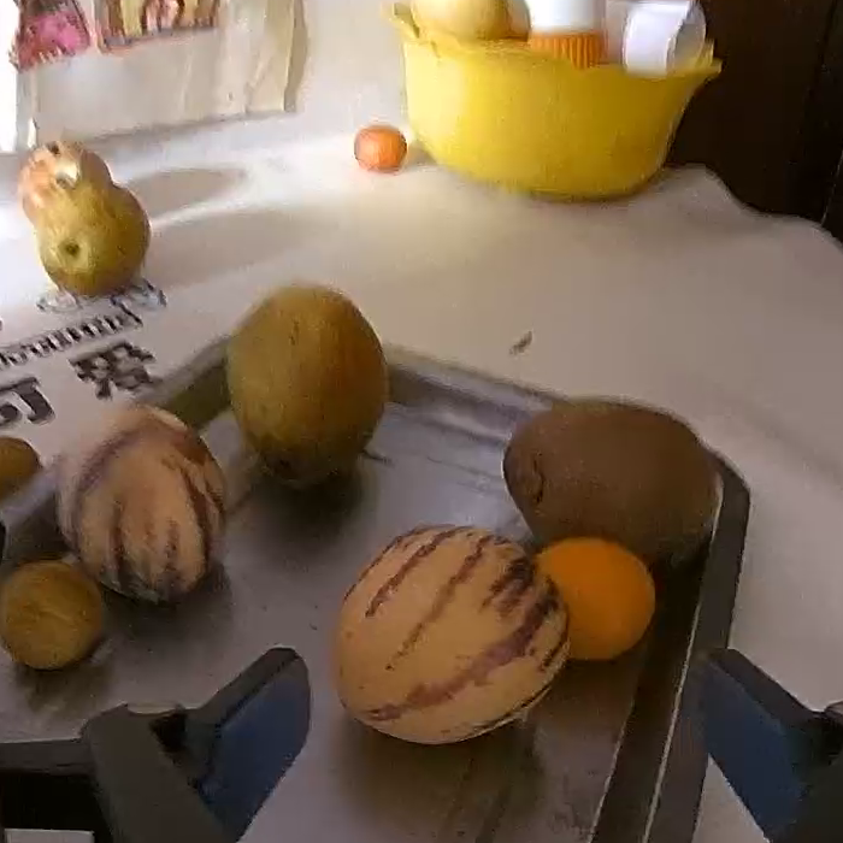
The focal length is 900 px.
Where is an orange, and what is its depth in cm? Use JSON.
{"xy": [603, 585], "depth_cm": 23.3}
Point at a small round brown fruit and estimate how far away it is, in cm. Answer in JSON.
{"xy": [48, 612], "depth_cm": 20.4}
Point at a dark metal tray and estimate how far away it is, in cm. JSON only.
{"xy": [570, 808], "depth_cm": 20.3}
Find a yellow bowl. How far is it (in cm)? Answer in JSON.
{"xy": [503, 112], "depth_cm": 48.9}
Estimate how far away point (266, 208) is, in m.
0.484
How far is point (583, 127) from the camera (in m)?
0.492
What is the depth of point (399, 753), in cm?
21.1
